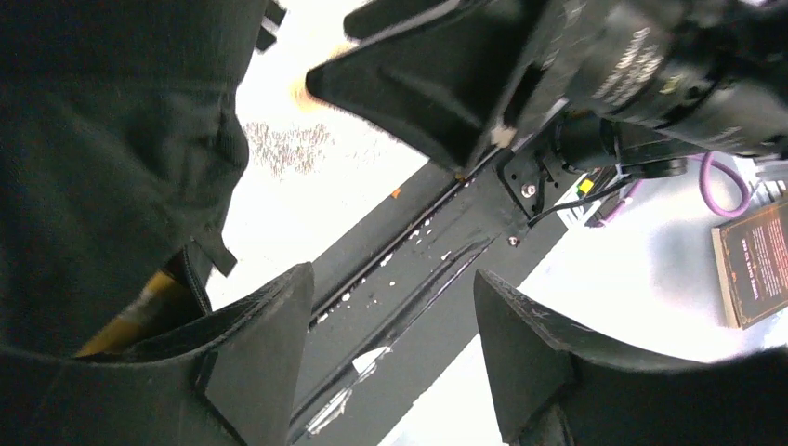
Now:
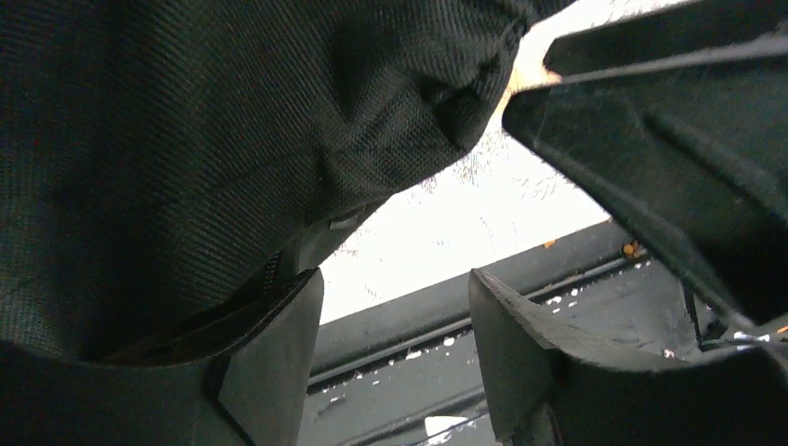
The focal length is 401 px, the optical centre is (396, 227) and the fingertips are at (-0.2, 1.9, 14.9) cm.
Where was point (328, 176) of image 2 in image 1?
[170, 217]
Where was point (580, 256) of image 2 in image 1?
[425, 194]
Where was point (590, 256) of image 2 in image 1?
[433, 191]
